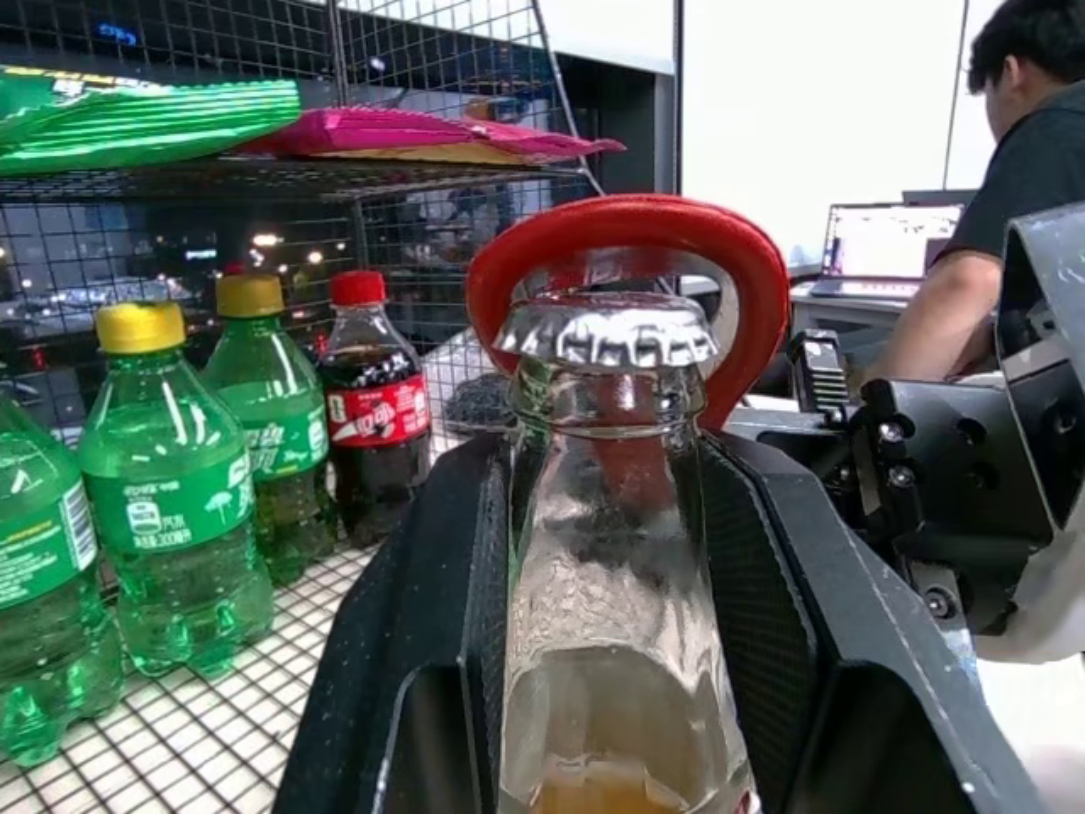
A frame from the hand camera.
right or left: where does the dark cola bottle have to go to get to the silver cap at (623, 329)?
right
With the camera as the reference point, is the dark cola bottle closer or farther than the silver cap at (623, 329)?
farther
